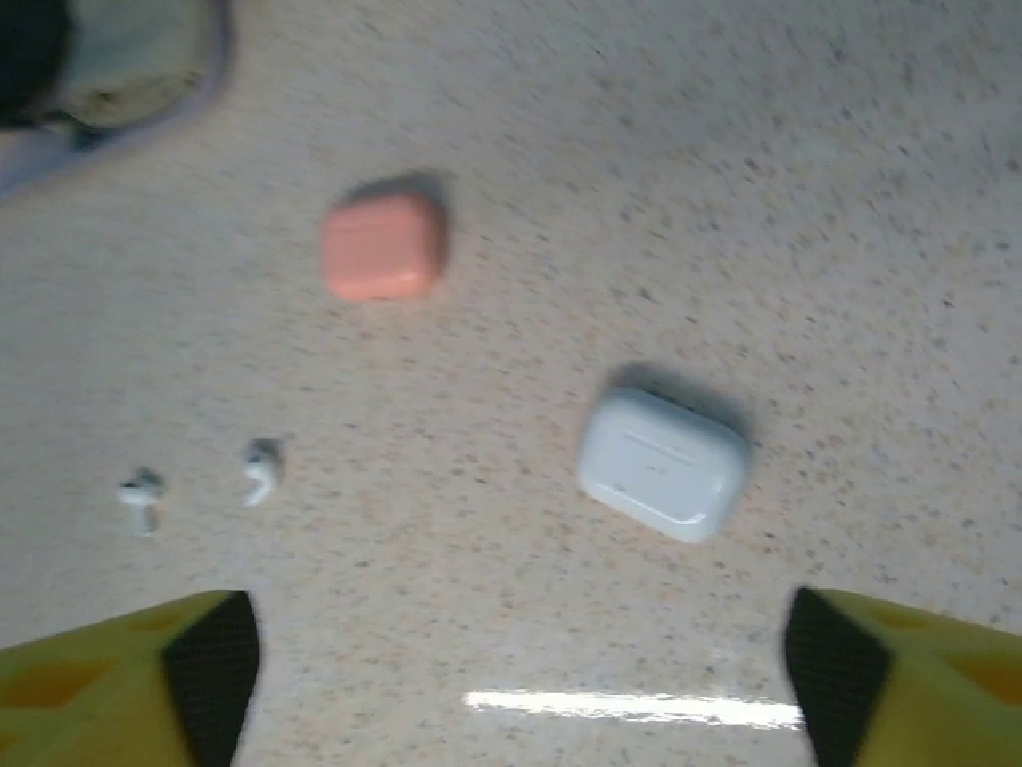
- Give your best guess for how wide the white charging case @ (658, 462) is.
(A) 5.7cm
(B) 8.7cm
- A
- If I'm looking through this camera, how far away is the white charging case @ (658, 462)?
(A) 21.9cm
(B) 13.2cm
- A
